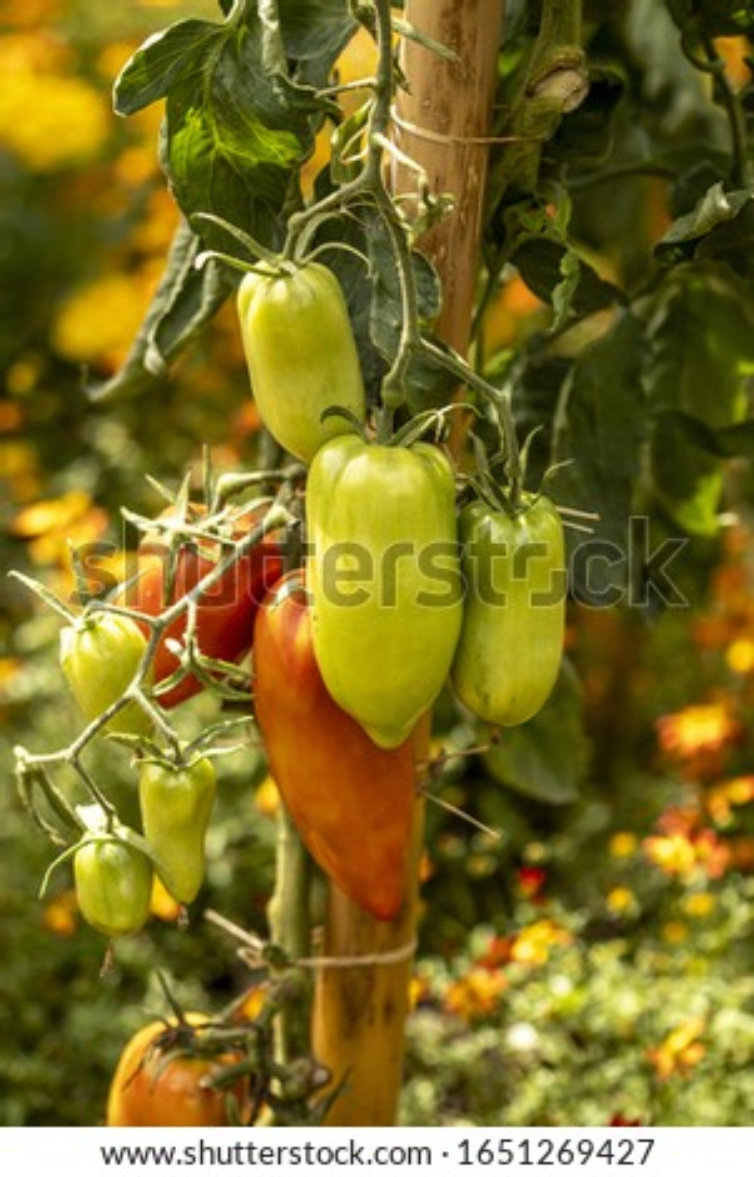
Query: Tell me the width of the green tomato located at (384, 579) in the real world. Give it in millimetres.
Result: 40
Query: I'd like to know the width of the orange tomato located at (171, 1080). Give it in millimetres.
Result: 46
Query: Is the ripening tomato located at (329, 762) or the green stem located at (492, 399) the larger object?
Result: ripening tomato
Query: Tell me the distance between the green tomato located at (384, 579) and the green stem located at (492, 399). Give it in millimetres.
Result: 57
